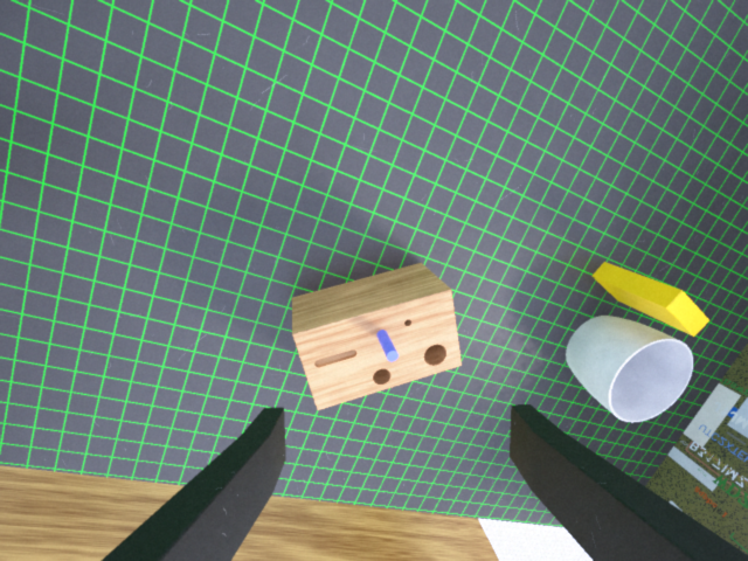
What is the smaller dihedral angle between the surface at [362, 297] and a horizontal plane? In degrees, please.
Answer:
About 90°
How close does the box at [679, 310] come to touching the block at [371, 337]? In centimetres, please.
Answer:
About 19.0 cm
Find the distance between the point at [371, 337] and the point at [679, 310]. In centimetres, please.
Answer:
About 28.2 cm
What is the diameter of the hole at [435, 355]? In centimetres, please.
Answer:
About 2.0 cm
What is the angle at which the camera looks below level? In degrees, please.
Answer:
About 67°
